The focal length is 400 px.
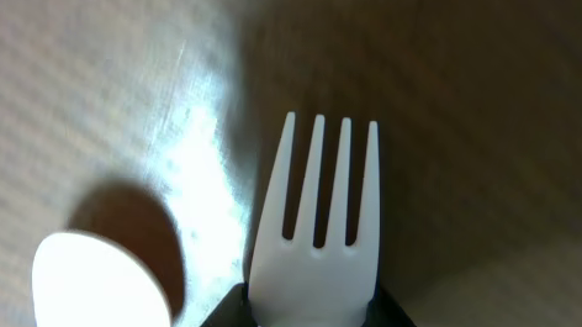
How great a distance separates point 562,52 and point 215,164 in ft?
0.22

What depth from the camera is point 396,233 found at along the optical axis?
8.7 cm

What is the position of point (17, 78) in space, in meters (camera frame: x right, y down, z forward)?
(-0.056, -0.017, 0.083)

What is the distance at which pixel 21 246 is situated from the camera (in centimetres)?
10.3

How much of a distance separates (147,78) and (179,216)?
3.2 centimetres

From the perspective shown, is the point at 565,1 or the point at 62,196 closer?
the point at 565,1

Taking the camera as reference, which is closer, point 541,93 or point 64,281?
point 541,93

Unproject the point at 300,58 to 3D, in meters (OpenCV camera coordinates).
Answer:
(0.002, -0.019, 0.073)

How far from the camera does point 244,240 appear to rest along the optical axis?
93 millimetres

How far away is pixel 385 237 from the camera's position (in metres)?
0.09

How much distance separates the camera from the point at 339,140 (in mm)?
77

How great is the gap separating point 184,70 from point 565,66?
6.9 centimetres

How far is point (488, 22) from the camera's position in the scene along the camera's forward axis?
67 millimetres

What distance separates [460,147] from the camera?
0.252 feet

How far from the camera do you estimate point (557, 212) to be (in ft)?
0.26

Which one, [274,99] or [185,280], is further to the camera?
[185,280]

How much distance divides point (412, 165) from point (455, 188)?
1.0 cm

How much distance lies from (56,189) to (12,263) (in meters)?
0.03

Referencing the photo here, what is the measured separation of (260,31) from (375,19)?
0.067 ft

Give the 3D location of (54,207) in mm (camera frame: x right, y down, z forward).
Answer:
(-56, 11, 96)

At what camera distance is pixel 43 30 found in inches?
3.05
